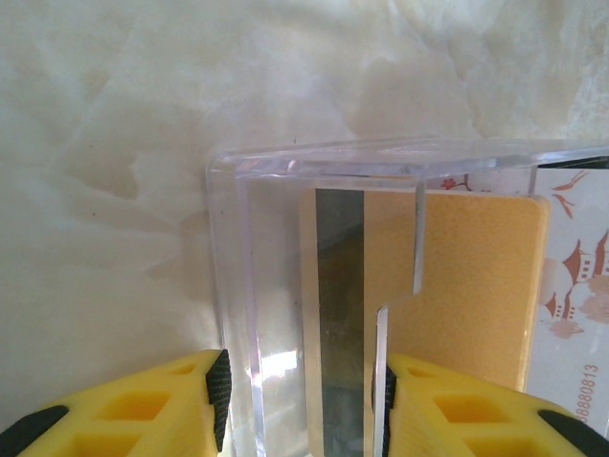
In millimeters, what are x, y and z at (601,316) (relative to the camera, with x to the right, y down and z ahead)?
(73, 22, 93)

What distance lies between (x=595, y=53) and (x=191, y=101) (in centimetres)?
27.8

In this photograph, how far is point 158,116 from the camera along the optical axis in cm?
7.9

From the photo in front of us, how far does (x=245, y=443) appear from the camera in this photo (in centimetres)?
11.1

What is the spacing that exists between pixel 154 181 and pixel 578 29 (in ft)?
0.84

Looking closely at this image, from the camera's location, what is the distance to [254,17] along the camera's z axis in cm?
8.9

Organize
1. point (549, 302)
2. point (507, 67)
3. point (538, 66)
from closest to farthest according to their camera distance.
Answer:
point (549, 302) < point (507, 67) < point (538, 66)

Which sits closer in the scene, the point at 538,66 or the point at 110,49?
the point at 110,49

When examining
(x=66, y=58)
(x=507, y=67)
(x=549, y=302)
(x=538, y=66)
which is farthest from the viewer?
(x=538, y=66)

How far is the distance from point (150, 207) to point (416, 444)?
69 millimetres

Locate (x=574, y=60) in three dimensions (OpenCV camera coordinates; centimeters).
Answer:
(15.9, -9.9, 22.3)

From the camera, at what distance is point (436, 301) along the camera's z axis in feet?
0.28

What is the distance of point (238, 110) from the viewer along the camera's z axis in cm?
9.1

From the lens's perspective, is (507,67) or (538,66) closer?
(507,67)

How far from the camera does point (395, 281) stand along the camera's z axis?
3.35 inches

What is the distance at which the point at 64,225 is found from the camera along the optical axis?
0.234 ft

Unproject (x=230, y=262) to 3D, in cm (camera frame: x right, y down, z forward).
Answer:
(-1.9, 0.9, 9.6)

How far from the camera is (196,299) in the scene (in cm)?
9.2

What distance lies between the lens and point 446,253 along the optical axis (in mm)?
83

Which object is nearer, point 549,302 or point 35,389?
point 35,389

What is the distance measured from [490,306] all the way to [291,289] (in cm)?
5.3

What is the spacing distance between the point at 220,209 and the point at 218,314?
2.7 centimetres

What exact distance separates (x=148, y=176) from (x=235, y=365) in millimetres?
56
